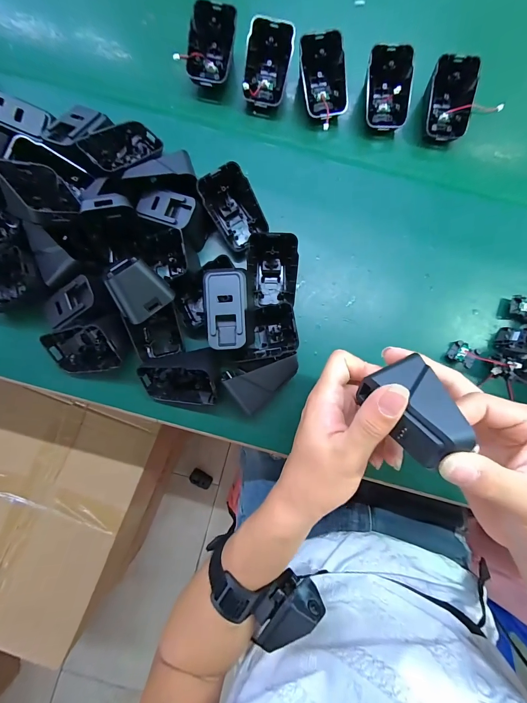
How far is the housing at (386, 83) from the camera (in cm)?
31.1
